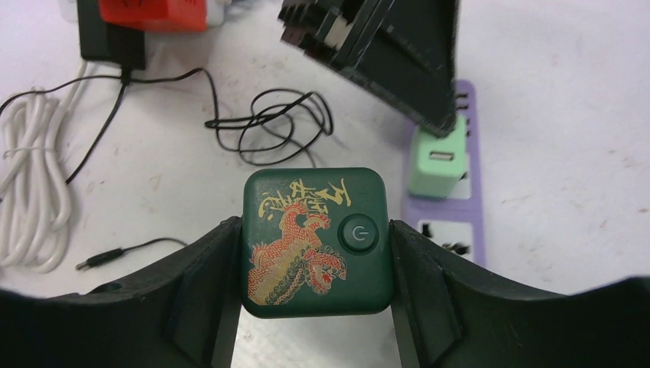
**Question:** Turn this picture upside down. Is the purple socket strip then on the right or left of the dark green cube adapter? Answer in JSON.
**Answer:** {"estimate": "left"}

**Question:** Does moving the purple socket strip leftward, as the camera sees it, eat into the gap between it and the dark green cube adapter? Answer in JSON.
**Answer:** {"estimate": "yes"}

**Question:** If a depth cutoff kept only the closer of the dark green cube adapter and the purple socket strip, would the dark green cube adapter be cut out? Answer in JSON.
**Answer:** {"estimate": "no"}

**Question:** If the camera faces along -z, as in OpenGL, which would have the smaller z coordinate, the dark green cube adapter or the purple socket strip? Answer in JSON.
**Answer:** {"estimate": "the purple socket strip"}

